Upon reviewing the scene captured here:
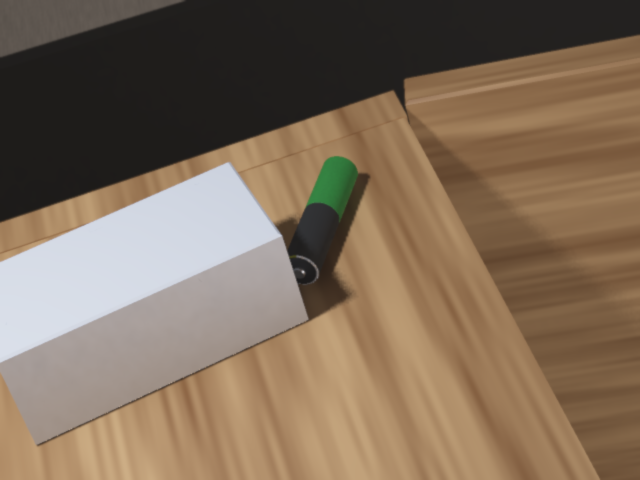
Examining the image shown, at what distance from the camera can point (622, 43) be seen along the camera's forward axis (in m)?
0.508

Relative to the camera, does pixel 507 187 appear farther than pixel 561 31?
No

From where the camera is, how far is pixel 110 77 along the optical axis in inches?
56.71

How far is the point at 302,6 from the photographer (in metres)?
1.435

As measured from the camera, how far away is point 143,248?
43.3cm

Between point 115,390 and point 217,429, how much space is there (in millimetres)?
30

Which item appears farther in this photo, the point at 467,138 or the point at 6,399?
the point at 467,138

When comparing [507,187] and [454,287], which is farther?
[507,187]

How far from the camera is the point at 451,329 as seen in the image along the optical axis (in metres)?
0.428

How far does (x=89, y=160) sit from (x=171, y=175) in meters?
0.992

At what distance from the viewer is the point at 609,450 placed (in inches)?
23.86

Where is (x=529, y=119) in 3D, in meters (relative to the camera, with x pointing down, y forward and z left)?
(-0.037, 0.514, -0.064)

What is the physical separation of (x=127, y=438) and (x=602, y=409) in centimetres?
22.5

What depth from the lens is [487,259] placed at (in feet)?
1.803

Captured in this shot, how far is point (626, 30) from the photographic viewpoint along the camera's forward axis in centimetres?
151.4

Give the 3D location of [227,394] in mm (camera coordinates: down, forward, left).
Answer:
(40, 428, 24)

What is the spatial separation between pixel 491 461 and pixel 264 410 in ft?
0.206
